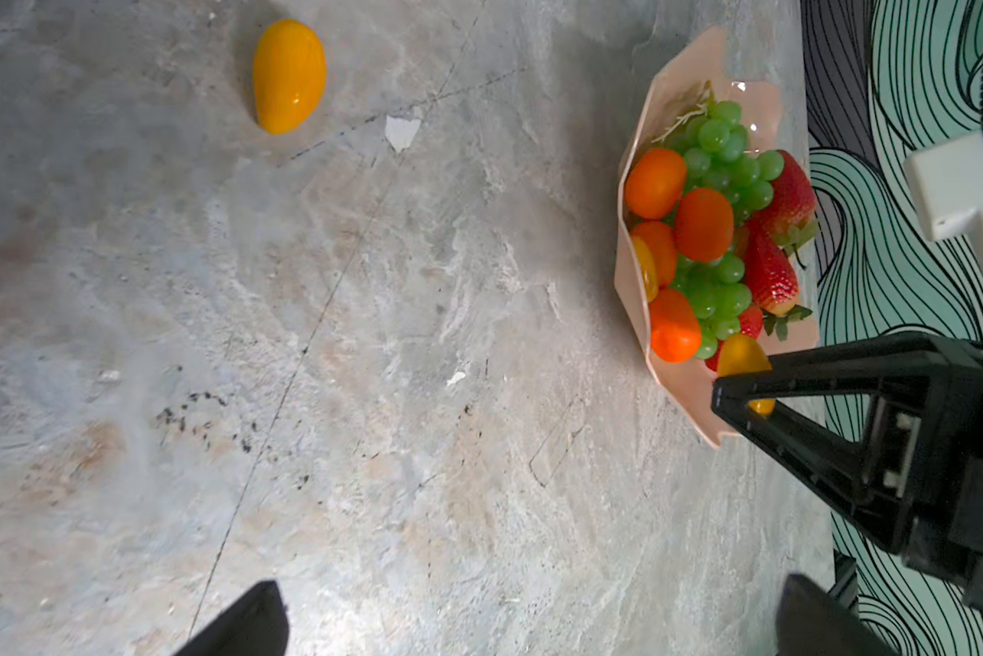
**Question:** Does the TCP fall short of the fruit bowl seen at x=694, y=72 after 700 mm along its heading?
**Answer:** No.

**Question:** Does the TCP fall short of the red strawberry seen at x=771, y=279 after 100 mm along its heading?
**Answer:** Yes.

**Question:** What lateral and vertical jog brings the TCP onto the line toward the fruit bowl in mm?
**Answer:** 103 mm right / 63 mm up.

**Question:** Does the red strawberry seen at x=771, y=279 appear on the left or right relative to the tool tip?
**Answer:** Right.

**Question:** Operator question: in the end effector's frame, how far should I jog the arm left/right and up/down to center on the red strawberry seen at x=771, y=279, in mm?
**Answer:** 161 mm right / 55 mm down.

